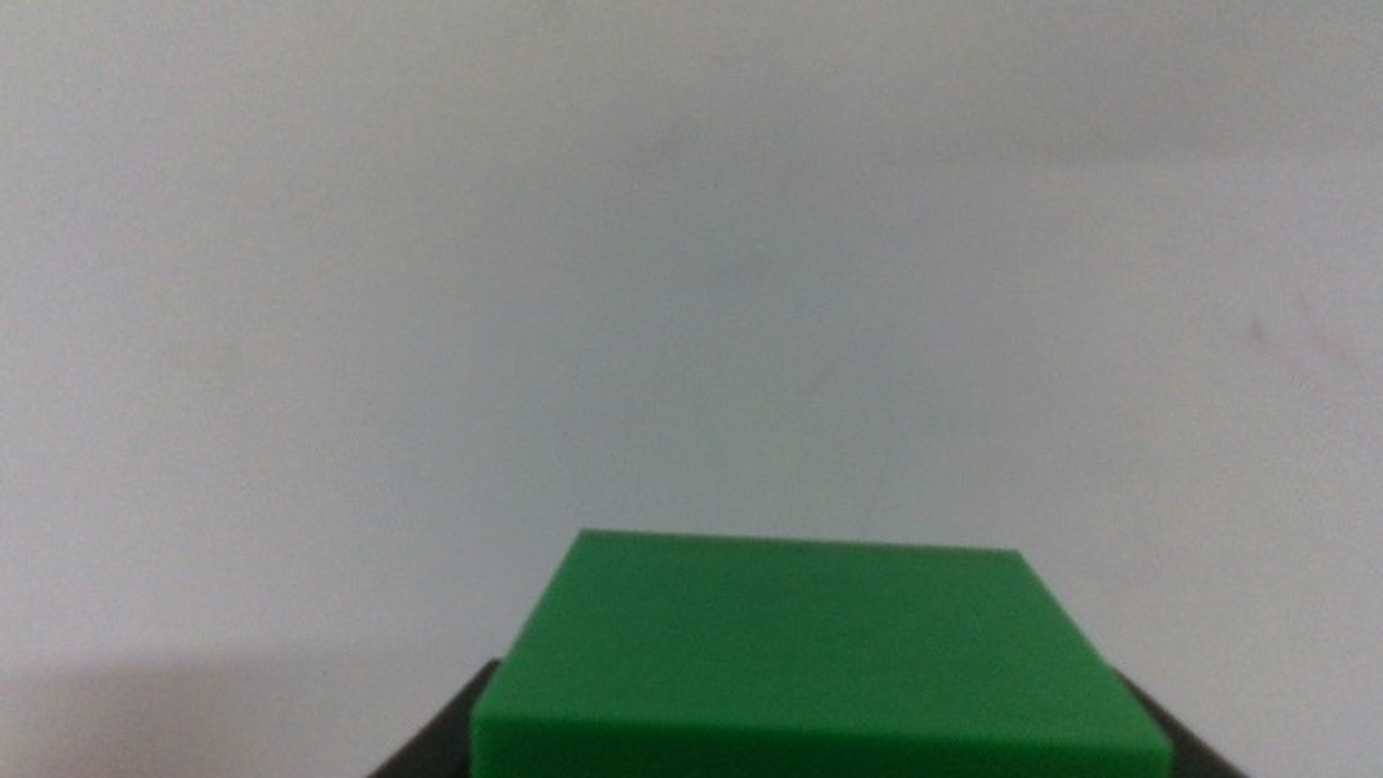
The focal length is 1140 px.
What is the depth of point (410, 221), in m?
0.25
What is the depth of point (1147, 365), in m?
0.25
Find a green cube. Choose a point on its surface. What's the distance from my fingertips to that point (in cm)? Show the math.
Where the fingertips would meet: at (780, 755), depth ≈ 11.9 cm
Green cube: at (791, 718), depth ≈ 9.0 cm
Forward = object depth − fingertip depth = 9.0 − 11.9 = -2.9 cm
Right of the fingertips ≈ -0.1 cm
Down from the fingertips ≈ -1.1 cm
Total distance = √(forward² + right² + down²) = √((-2.9)² + (-0.1)² + (-1.1)²) = 3.1 cm
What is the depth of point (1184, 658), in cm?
25.2
